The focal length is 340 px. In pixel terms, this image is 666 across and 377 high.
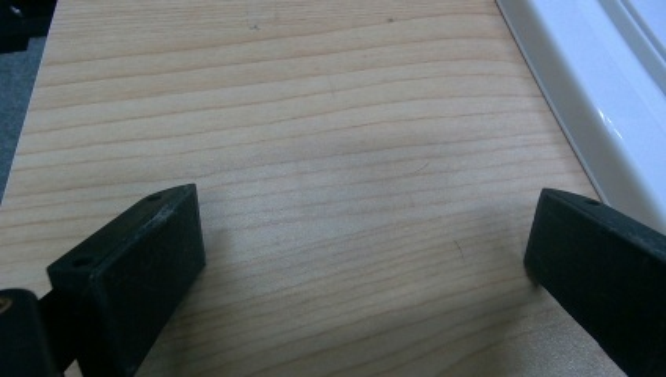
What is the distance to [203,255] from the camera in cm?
9.1

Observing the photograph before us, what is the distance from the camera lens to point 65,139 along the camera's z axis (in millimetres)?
114

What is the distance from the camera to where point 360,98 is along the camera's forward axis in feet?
0.399

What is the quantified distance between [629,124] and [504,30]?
5.8 cm

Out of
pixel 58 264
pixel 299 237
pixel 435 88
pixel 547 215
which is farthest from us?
pixel 435 88

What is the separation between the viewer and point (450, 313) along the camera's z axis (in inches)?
3.58

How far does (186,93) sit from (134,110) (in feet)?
0.061

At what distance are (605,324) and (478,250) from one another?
0.036m

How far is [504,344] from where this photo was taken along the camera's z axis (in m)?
0.088

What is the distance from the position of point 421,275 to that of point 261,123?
2.80 inches

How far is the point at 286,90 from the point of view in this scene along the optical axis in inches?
4.84

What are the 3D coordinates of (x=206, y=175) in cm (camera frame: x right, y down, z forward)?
(-4.0, -0.4, 10.8)

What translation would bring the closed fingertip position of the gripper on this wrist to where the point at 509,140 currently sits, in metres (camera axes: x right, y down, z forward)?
(0.050, -0.024, 0.001)

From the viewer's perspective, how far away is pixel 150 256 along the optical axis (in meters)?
0.066

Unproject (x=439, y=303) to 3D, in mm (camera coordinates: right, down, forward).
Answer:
(29, 31, 92)

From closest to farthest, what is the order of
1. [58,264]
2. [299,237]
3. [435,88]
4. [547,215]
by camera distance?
[58,264], [547,215], [299,237], [435,88]

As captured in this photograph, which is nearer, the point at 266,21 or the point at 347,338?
the point at 347,338

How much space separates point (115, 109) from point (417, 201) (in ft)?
0.354

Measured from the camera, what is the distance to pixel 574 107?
118mm

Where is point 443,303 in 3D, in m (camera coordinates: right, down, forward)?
(0.030, 0.031, 0.092)

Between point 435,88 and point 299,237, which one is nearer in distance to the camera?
point 299,237

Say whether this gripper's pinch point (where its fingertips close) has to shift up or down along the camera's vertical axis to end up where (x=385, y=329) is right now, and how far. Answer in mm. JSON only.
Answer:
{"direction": "down", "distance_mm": 29}

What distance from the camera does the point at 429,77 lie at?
12.6 cm

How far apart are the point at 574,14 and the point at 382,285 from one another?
5.00 inches

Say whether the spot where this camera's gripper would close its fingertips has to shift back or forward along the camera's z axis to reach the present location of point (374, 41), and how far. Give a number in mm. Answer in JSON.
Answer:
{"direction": "forward", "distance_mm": 20}

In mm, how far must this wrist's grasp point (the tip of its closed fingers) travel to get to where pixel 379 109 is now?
36

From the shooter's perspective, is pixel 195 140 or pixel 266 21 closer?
pixel 195 140
